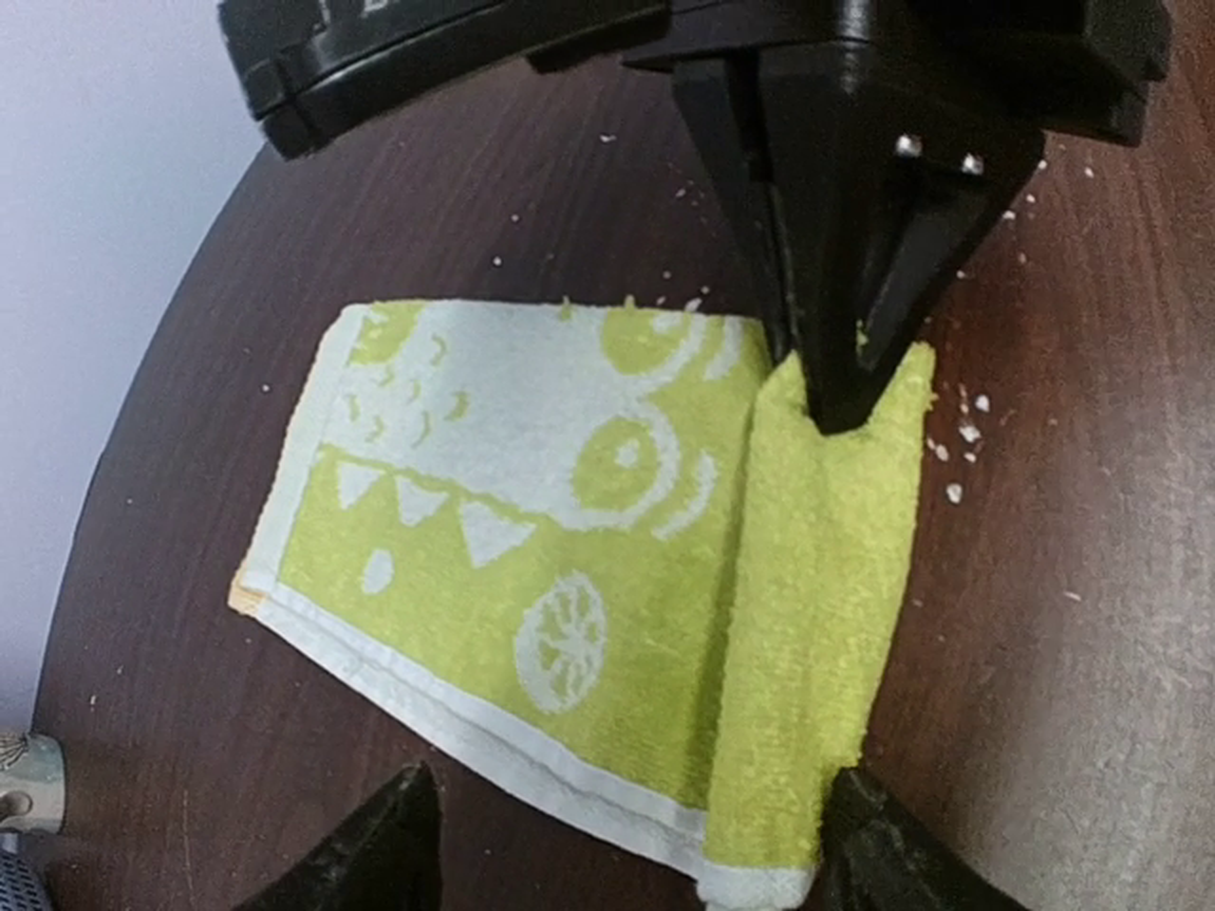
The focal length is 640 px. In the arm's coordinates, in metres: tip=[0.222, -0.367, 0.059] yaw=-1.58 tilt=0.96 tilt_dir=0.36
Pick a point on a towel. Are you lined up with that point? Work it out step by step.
Towel: at (572, 532)
Going straight down, the gripper lands at: (717, 792)
Error right in the picture ≈ -0.037 m
Error up in the picture ≈ 0.066 m
Picture right, in the arm's axes = (cos(yaw), sin(yaw)) = (cos(-1.58), sin(-1.58)) = (-0.009, -1.000)
Picture up, in the arm's axes = (-sin(yaw), cos(yaw)) = (1.000, -0.009)
Move = error right * picture right + error up * picture up = -0.037 * (-0.009, -1.000) + 0.066 * (1.000, -0.009) = (0.066, 0.036) m
Target = tip + move = (0.222, -0.367) + (0.066, 0.036) = (0.288, -0.331) m
Length of the move = sqrt(0.066^2 + 0.036^2) = 0.075 m
Lined up (within 0.02 m)? 0.075 >= 0.02, so no
